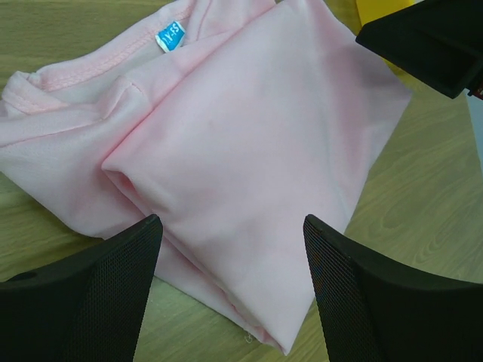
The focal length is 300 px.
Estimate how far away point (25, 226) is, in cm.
14.6
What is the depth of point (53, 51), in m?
0.160
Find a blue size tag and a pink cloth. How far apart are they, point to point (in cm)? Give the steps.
Blue size tag: at (170, 38), depth: about 19.9 cm
Pink cloth: at (237, 133), depth: about 19.5 cm
Gap in the image plane: about 8.1 cm
Depth gap = 19.9 - 19.5 = 0.4 cm
Straight-line distance = sqrt(gap in the image plane^2 + depth gap^2) = sqrt(8.1^2 + 0.4^2) = 8.1 cm
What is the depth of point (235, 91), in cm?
19.8
